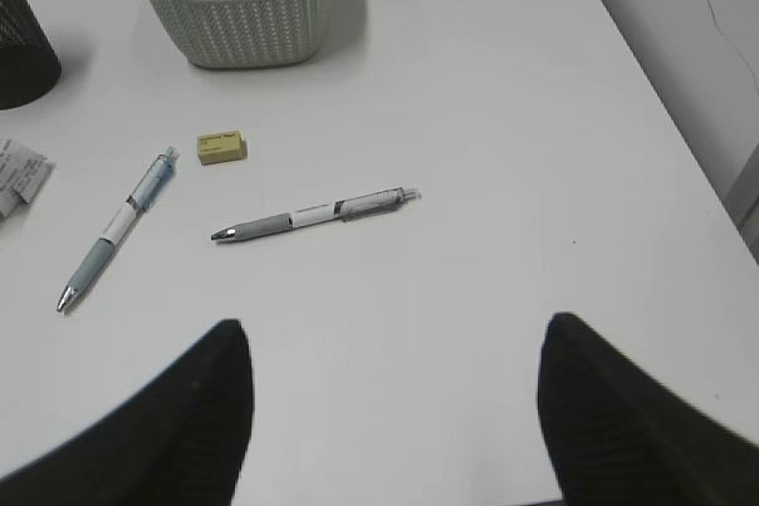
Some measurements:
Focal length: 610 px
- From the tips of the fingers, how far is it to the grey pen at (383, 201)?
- 31.5 centimetres
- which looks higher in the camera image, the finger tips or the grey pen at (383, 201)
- the grey pen at (383, 201)
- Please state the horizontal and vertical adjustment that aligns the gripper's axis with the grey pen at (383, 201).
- left 0.5 centimetres, then down 8.4 centimetres
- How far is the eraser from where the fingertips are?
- 37.9 centimetres
